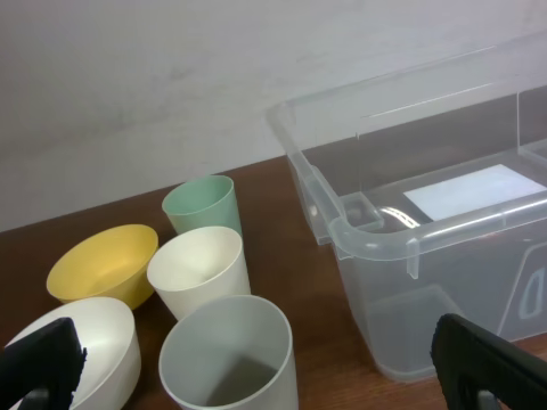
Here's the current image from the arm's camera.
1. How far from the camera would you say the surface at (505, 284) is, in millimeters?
214 mm or so.
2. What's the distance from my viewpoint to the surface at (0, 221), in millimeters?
It's roughly 607 mm from the lens.
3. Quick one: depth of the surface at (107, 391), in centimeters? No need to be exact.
25 cm, roughly.
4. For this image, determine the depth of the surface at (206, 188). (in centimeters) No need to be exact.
The depth is 40 cm.
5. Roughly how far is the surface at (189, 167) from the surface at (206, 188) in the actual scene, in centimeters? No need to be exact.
I get 23 cm.
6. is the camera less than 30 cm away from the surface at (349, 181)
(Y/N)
N
